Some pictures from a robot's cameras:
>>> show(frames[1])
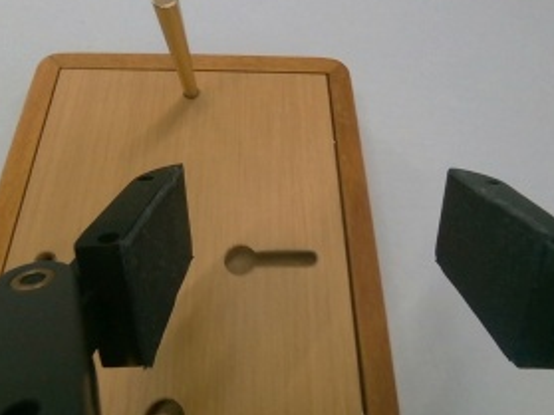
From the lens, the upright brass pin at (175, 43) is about 13.9 cm away.
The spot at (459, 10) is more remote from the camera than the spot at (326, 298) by 9.1 cm.
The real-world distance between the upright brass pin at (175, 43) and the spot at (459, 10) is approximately 16.0 cm.
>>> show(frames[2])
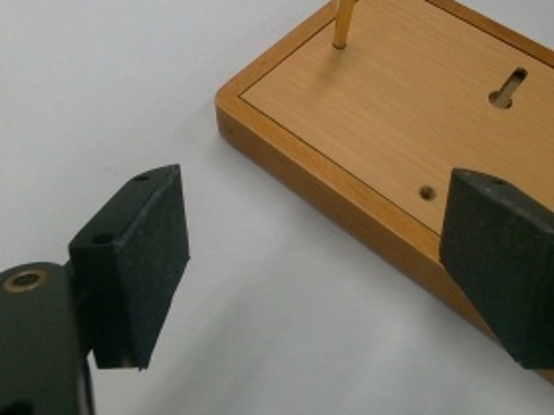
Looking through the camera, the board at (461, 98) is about 16.8 cm away.
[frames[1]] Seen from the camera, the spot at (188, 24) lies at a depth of 21.0 cm.
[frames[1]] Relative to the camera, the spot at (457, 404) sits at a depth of 13.5 cm.
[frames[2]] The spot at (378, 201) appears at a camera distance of 14.5 cm.
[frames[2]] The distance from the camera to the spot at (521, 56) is 18.1 cm.
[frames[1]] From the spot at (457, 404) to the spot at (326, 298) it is 5.5 cm.
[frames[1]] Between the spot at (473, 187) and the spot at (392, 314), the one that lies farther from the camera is the spot at (392, 314).
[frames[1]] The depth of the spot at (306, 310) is 12.9 cm.
